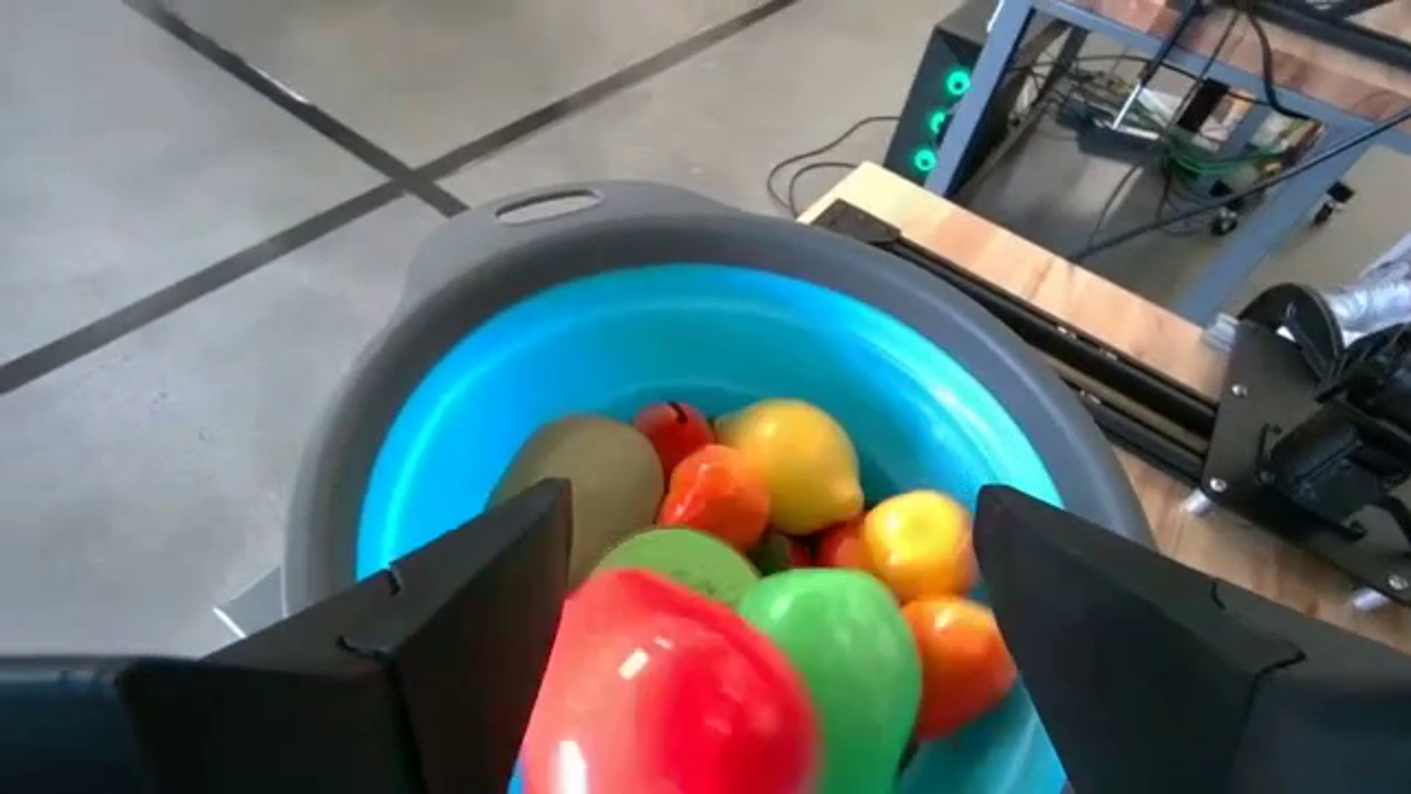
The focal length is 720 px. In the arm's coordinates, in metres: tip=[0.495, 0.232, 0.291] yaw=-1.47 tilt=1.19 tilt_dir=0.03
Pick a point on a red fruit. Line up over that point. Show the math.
Red fruit: pixel (671, 673)
Where the gripper would land: (738, 631)
Gap right in the image ~ -0.012 m
Gap up in the image ~ -0.010 m
Image right, in the arm's axes = (cos(yaw), sin(yaw)) = (cos(-1.47), sin(-1.47)) = (0.101, -0.995)
Image up, in the arm's axes = (-sin(yaw), cos(yaw)) = (0.995, 0.101)
Move = gap right * image right + gap up * image up = -0.012 * (0.101, -0.995) + (-0.010) * (0.995, 0.101) = (-0.011, 0.011) m
Target = tip + move = (0.495, 0.232) + (-0.011, 0.011) = (0.484, 0.243) m
Distance to move = sqrt((-0.011)**2 + 0.011**2) = 0.016 m
Lined up before moving (within 0.02 m)? 0.016 < 0.02, so yes
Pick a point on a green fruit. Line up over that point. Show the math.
Green fruit: pixel (849, 651)
Where the gripper would land: (738, 631)
Gap right in the image ~ 0.029 m
Gap up in the image ~ 0.010 m (measured parallel to the ground, though from here the point appears below the landing spot)
Image right, in the arm's axes = (cos(yaw), sin(yaw)) = (cos(-1.47), sin(-1.47)) = (0.101, -0.995)
Image up, in the arm's axes = (-sin(yaw), cos(yaw)) = (0.995, 0.101)
Move = gap right * image right + gap up * image up = 0.029 * (0.101, -0.995) + 0.010 * (0.995, 0.101) = (0.013, -0.028) m
Target = tip + move = (0.495, 0.232) + (0.013, -0.028) = (0.508, 0.204) m
Distance to move = sqrt(0.013**2 + (-0.028)**2) = 0.031 m
Lined up before moving (within 0.02 m)? 0.031 >= 0.02, so no
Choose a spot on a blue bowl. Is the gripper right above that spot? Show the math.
Blue bowl: pixel (662, 331)
Where the gripper would land: (738, 631)
Gap right in the image ~ -0.017 m
Gap up in the image ~ 0.124 m
Image right, in the arm's axes = (cos(yaw), sin(yaw)) = (cos(-1.47), sin(-1.47)) = (0.101, -0.995)
Image up, in the arm's axes = (-sin(yaw), cos(yaw)) = (0.995, 0.101)
Move = gap right * image right + gap up * image up = -0.017 * (0.101, -0.995) + 0.124 * (0.995, 0.101) = (0.122, 0.029) m
Target = tip + move = (0.495, 0.232) + (0.122, 0.029) = (0.617, 0.261) m
Distance to move = sqrt(0.122**2 + 0.029**2) = 0.125 m
Lined up (within 0.02 m)? 0.125 >= 0.02, so no
